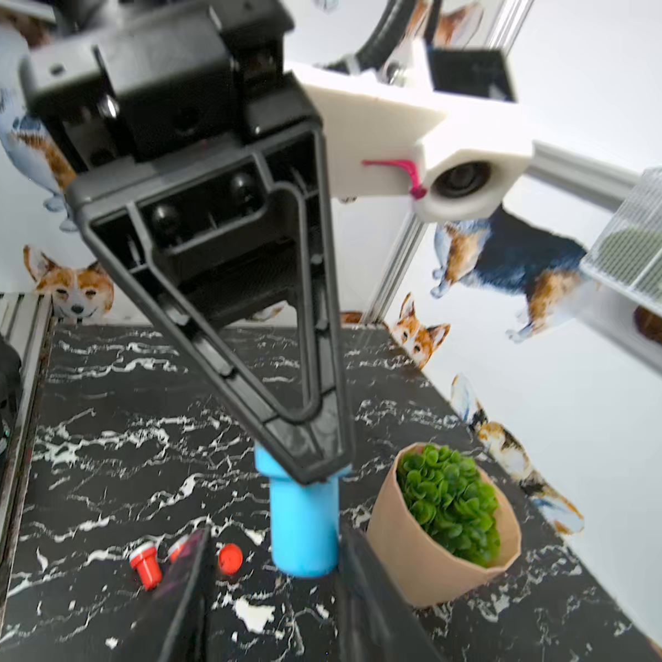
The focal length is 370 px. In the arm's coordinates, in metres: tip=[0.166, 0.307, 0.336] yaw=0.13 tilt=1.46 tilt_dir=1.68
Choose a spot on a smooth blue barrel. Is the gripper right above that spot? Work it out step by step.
Smooth blue barrel: pixel (305, 508)
Where the gripper would land: (280, 546)
Offset right in the image ≈ 0.002 m
Offset up in the image ≈ 0.001 m
Image right, in the arm's axes = (cos(yaw), sin(yaw)) = (cos(0.13), sin(0.13)) = (0.992, 0.130)
Image up, in the arm's axes = (-sin(yaw), cos(yaw)) = (-0.130, 0.992)
Move = offset right × image right + offset up × image up = 0.002 × (0.992, 0.130) + 0.001 × (-0.130, 0.992) = (0.002, 0.001) m
Goal = tip + move = (0.166, 0.307) + (0.002, 0.001) = (0.168, 0.308) m
Length of the move = √(0.002² + 0.001²) = 0.002 m
Lined up (within 0.02 m)? 0.002 < 0.02, so yes
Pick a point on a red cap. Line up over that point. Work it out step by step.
Red cap: pixel (144, 557)
Where the gripper would land: (280, 546)
Offset right in the image ≈ -0.061 m
Offset up in the image ≈ 0.139 m, ignoring height (the point only appears below the landing spot because of the viewpoint)
Image right, in the arm's axes = (cos(yaw), sin(yaw)) = (cos(0.13), sin(0.13)) = (0.992, 0.130)
Image up, in the arm's axes = (-sin(yaw), cos(yaw)) = (-0.130, 0.992)
Move = offset right × image right + offset up × image up = -0.061 × (0.992, 0.130) + 0.139 × (-0.130, 0.992) = (-0.079, 0.130) m
Goal = tip + move = (0.166, 0.307) + (-0.079, 0.130) = (0.087, 0.437) m
Length of the move = √((-0.079)² + 0.130²) = 0.152 m
Lined up before the move (within 0.02 m)? 0.152 ≥ 0.02, so no
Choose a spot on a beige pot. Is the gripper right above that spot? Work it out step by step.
Beige pot: pixel (431, 575)
Where the gripper would land: (280, 546)
Offset right in the image ≈ 0.215 m
Offset up in the image ≈ 0.134 m, ignoring height (the point only appears below the landing spot because of the viewpoint)
Image right, in the arm's axes = (cos(yaw), sin(yaw)) = (cos(0.13), sin(0.13)) = (0.992, 0.130)
Image up, in the arm's axes = (-sin(yaw), cos(yaw)) = (-0.130, 0.992)
Move = offset right × image right + offset up × image up = 0.215 × (0.992, 0.130) + 0.134 × (-0.130, 0.992) = (0.196, 0.161) m
Goal = tip + move = (0.166, 0.307) + (0.196, 0.161) = (0.362, 0.468) m
Length of the move = √(0.196² + 0.161²) = 0.254 m
Lined up (within 0.02 m)? 0.254 ≥ 0.02, so no
